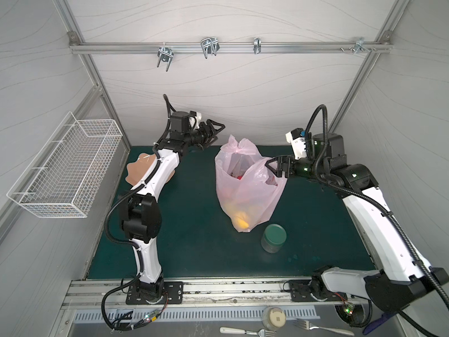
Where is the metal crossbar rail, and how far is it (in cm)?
(330, 47), 81.5 cm
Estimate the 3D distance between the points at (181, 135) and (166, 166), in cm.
14.8
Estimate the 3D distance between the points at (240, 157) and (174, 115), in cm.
44.9
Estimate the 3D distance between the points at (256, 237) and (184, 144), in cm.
51.3
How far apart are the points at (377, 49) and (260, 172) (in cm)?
69.0
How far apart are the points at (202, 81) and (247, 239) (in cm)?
74.1
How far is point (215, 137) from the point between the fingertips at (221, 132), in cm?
3.8
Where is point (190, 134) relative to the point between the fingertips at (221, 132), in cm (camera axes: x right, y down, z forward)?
-11.3, 2.4, -10.0
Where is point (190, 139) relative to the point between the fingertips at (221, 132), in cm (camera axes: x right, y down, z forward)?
-11.4, 4.3, -10.4
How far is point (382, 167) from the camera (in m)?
0.833
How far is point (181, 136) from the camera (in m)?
0.693
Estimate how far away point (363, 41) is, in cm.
78.2
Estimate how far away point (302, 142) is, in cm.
61.0
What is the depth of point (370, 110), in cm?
91.0
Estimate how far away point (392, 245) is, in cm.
40.5
